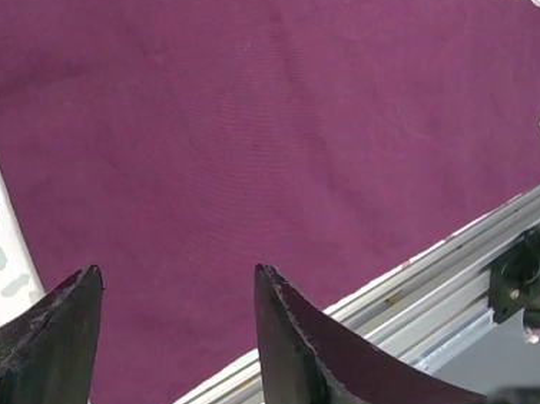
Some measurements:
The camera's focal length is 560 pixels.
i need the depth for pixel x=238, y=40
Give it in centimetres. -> 26.2
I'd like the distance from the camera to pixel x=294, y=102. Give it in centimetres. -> 29.8
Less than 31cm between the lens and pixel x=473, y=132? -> nope
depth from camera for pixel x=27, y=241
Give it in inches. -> 9.2
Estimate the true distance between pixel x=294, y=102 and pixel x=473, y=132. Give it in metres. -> 0.168
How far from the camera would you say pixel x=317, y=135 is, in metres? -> 0.316
